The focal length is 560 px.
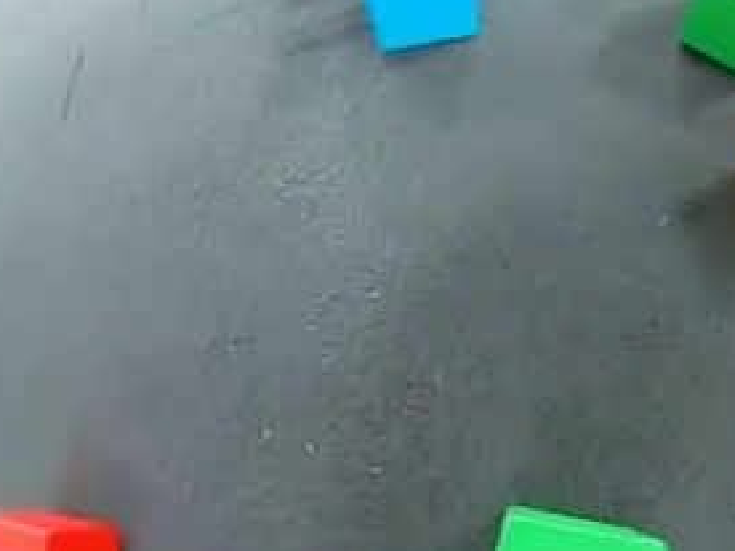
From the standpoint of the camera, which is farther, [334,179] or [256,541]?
[334,179]

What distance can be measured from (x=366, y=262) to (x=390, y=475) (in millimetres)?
52

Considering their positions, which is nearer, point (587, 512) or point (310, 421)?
point (587, 512)

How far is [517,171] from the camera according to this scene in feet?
0.464

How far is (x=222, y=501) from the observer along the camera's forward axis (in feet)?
0.429

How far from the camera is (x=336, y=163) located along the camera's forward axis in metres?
0.156

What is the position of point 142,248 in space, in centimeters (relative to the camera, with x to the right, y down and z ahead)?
(-7.0, -1.1, 16.4)

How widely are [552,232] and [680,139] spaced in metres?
0.048

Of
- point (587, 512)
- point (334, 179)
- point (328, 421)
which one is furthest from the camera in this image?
point (334, 179)

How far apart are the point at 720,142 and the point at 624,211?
3.9 cm

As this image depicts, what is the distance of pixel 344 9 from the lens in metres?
0.180

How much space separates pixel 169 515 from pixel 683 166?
16.5cm

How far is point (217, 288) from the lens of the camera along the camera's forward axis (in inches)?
5.96

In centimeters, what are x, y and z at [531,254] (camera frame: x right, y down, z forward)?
(3.9, -0.6, 13.3)

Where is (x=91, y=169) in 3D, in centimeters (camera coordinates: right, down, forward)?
(-10.2, -4.2, 18.4)

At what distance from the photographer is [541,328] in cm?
12.5

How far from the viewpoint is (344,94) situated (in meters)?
0.165

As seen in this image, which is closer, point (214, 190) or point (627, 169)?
point (627, 169)

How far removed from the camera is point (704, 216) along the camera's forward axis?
125mm

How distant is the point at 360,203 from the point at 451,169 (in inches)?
0.99

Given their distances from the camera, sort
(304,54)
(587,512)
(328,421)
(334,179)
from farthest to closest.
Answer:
(304,54) > (334,179) > (328,421) > (587,512)

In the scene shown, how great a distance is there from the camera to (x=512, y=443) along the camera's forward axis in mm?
118
